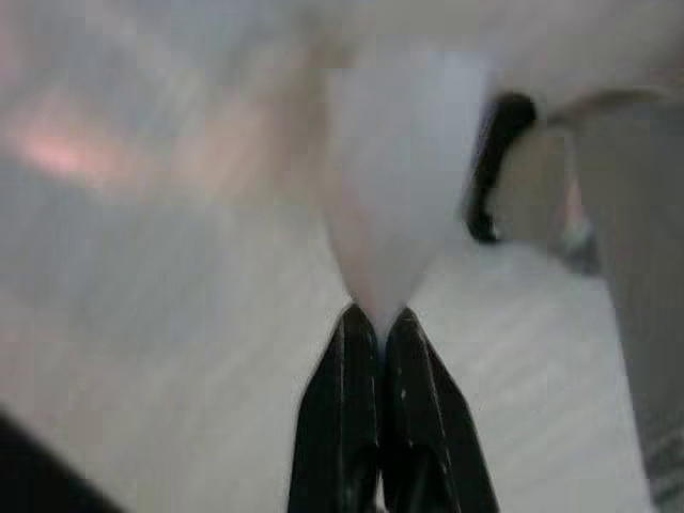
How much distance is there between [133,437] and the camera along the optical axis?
2.846 feet

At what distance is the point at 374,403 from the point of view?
0.073 meters

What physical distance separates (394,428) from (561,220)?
262mm

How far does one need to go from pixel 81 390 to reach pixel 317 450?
973 millimetres

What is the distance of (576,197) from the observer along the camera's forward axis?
0.261 meters

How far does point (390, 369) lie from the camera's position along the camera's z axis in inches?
3.11

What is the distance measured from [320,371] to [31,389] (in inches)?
40.79

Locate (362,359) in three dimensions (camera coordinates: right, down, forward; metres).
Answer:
(0.003, 0.019, 0.080)

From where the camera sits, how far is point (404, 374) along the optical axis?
7.6cm

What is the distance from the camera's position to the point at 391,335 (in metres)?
0.086

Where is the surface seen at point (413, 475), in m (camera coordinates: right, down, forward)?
(0.010, 0.033, 0.066)

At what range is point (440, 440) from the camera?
0.068 m

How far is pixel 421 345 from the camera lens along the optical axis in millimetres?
84

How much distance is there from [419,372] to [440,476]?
0.059ft

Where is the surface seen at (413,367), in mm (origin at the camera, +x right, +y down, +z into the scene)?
(12, 20, 78)

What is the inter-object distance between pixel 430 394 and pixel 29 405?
1.074m

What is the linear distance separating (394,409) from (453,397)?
0.42 inches

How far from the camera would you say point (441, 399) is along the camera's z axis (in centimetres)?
7.4
